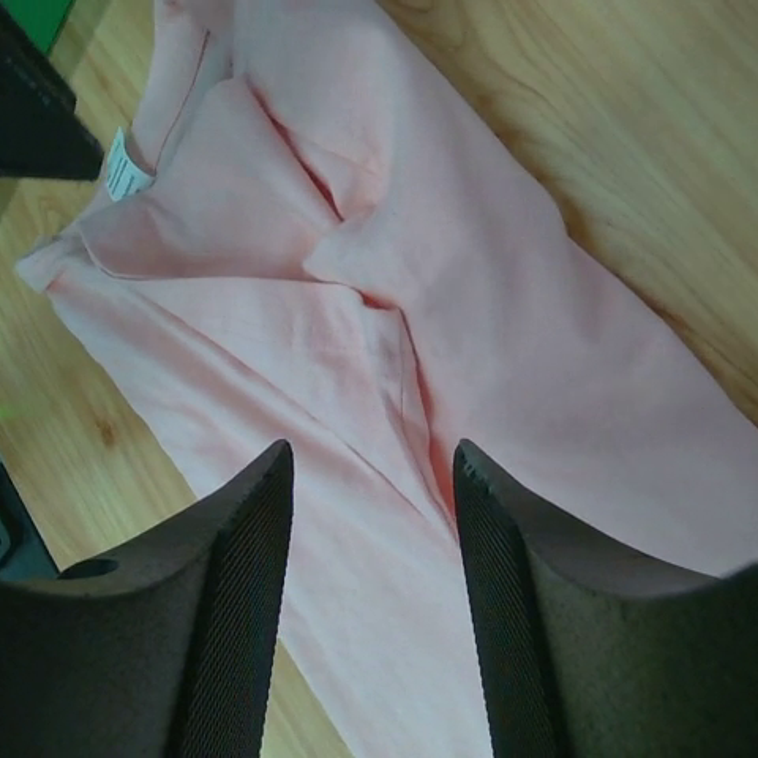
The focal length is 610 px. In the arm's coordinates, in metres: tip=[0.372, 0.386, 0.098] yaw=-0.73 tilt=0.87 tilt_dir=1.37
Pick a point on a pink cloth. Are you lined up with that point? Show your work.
Pink cloth: pixel (341, 277)
Where the gripper would land if lowered vertically: (459, 420)
Error right in the image ≈ -0.043 m
Error up in the image ≈ 0.045 m
Image right, in the arm's axes = (cos(yaw), sin(yaw)) = (cos(-0.73), sin(-0.73)) = (0.745, -0.667)
Image up, in the arm's axes = (-sin(yaw), cos(yaw)) = (0.667, 0.745)
Move = error right × image right + error up × image up = -0.043 × (0.745, -0.667) + 0.045 × (0.667, 0.745) = (-0.002, 0.062) m
New position = tip + move = (0.372, 0.386) + (-0.002, 0.062) = (0.370, 0.448) m
Distance to move = √((-0.002)² + 0.062²) = 0.062 m
Lined up (within 0.02 m)? 0.062 ≥ 0.02, so no
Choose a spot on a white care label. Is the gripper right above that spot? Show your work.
White care label: pixel (123, 180)
Where the gripper would land if lowered vertically: (459, 420)
Error right in the image ≈ -0.173 m
Error up in the image ≈ 0.090 m
Image right, in the arm's axes = (cos(yaw), sin(yaw)) = (cos(-0.73), sin(-0.73)) = (0.745, -0.667)
Image up, in the arm's axes = (-sin(yaw), cos(yaw)) = (0.667, 0.745)
Move = error right × image right + error up × image up = -0.173 × (0.745, -0.667) + 0.090 × (0.667, 0.745) = (-0.069, 0.182) m
New position = tip + move = (0.372, 0.386) + (-0.069, 0.182) = (0.303, 0.568) m
Distance to move = √((-0.069)² + 0.182²) = 0.195 m
Lined up (within 0.02 m)? 0.195 ≥ 0.02, so no
